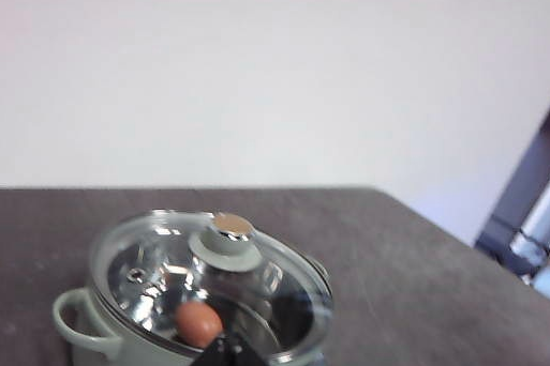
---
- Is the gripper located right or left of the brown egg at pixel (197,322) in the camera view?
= right
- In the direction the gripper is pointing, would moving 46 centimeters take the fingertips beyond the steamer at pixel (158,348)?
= yes
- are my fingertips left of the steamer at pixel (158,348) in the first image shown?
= no
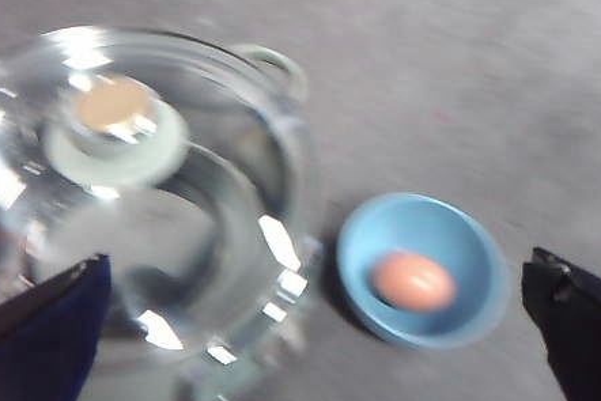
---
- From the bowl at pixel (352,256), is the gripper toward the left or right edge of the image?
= left
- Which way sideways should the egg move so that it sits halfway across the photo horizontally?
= left
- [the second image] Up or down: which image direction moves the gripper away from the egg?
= up
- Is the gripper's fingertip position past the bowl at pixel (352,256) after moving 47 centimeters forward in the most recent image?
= yes
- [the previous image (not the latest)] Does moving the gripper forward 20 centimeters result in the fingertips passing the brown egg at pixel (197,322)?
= no
